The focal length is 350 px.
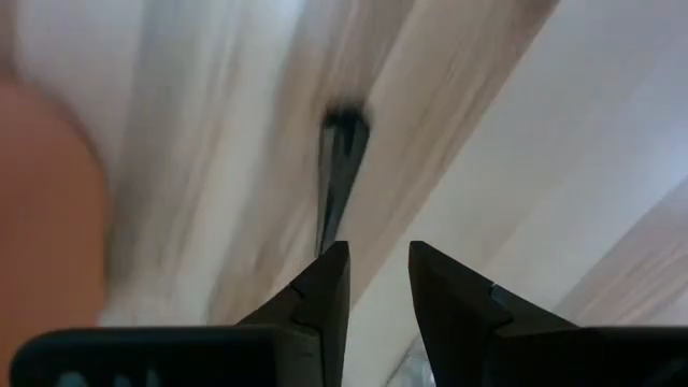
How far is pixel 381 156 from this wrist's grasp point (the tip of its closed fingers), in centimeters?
5.7

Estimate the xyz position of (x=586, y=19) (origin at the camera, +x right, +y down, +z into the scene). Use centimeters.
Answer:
(8.4, -6.3, 12.2)

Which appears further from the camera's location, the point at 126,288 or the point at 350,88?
the point at 126,288

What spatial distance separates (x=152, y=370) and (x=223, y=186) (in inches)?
5.43

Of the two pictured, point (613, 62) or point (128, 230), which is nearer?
point (613, 62)

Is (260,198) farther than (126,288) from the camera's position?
No

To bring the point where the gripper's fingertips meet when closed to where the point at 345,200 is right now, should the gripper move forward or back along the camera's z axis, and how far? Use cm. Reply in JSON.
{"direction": "forward", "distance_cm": 5.3}

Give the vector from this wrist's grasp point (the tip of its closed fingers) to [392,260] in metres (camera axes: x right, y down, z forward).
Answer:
(0.013, 0.013, 0.068)

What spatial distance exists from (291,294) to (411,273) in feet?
0.143

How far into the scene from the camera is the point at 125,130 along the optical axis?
0.157 m

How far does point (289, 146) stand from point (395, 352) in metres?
0.138

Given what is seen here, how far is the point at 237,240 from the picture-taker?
7.11 inches

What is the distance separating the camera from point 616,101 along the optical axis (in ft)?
0.436

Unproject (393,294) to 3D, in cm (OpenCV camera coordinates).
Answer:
(2.5, 5.2, 18.8)

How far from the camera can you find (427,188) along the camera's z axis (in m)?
0.157

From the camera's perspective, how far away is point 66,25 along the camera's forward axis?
13.8cm

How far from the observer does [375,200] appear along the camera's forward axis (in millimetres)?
162

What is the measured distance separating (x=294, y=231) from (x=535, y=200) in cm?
11.4

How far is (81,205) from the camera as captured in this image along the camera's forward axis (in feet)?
0.463

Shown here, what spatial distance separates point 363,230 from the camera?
6.72 inches

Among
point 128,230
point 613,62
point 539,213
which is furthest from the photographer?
point 128,230

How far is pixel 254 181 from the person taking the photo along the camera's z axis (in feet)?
0.537

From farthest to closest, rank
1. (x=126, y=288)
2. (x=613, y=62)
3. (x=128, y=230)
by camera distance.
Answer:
1. (x=126, y=288)
2. (x=128, y=230)
3. (x=613, y=62)

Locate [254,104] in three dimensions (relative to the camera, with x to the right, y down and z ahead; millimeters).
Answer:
(-39, -39, 147)

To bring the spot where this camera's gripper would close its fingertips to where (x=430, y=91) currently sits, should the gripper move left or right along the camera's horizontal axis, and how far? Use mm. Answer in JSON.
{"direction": "right", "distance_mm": 23}

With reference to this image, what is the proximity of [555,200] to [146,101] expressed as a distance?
0.607ft
